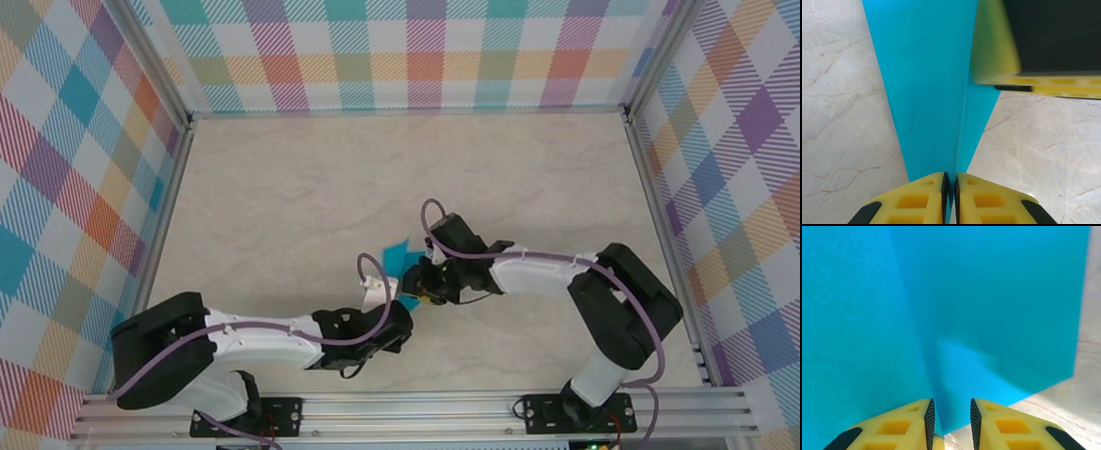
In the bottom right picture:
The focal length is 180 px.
The Euclidean distance from the gripper fingertips to the paper at pixel column 965, row 296 is 5.8 cm.
